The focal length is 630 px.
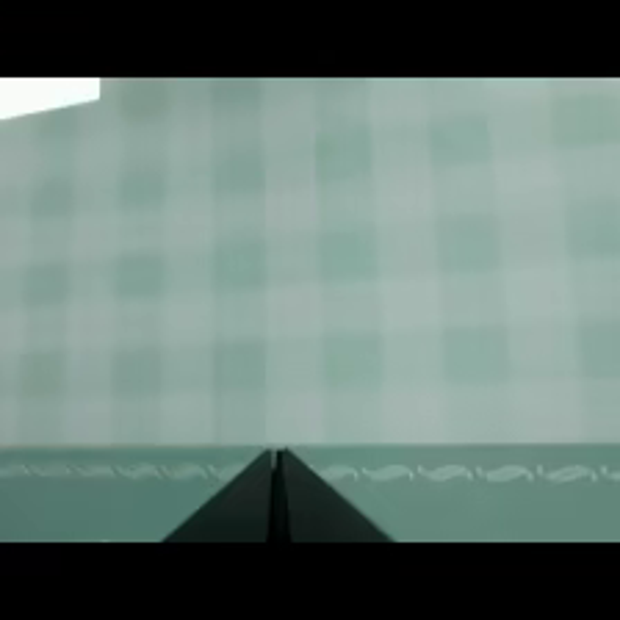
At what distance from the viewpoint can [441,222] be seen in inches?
16.77

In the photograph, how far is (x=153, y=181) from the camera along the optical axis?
49.9cm

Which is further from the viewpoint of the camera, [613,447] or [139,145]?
[139,145]

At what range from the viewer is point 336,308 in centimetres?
43.2

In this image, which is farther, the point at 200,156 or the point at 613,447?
the point at 200,156

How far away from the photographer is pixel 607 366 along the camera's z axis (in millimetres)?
381

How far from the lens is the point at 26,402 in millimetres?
483

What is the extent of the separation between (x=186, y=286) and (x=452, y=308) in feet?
0.62

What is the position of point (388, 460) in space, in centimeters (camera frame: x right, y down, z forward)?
(7.7, 7.4, 40.8)

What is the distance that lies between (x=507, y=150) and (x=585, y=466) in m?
0.21

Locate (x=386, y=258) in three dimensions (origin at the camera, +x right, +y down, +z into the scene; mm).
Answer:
(80, -59, 431)

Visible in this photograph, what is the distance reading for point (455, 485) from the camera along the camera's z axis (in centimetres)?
39.5

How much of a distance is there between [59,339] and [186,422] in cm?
12.5

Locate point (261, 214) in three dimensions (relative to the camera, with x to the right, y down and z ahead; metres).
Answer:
(-0.005, -0.096, 0.465)

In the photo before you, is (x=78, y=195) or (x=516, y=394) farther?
(x=78, y=195)

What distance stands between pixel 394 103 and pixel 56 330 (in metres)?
0.30

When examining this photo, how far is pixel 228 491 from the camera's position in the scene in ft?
0.52

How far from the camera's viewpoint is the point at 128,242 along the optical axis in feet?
1.61

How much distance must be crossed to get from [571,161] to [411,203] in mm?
101

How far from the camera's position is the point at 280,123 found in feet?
1.57

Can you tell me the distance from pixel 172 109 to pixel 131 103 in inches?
1.54
